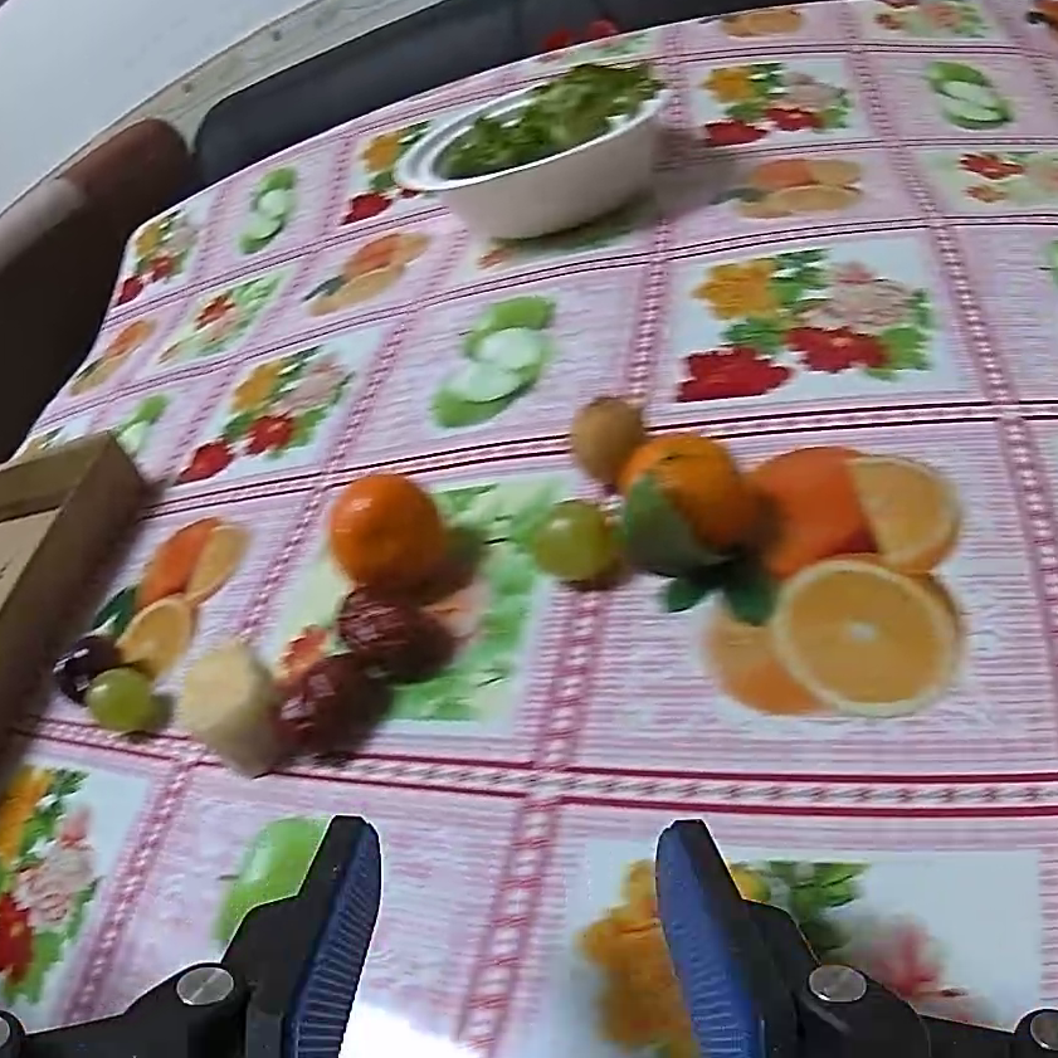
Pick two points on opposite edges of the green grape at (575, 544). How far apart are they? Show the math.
True size: about 2.2 cm
Edges: (575, 500), (575, 581)
Apparent size = 581 - 500 = 81 px
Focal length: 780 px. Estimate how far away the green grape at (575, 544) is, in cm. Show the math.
Depth = focal length * true size / apparent size = 780 * 2.2 / 81 = 21.2 cm
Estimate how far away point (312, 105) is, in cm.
130.7
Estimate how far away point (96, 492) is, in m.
0.33
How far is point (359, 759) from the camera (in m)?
0.21
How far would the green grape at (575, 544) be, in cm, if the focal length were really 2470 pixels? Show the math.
Depth = focal length * true size / apparent size = 2470 * 2.2 / 81 = 67.1 cm
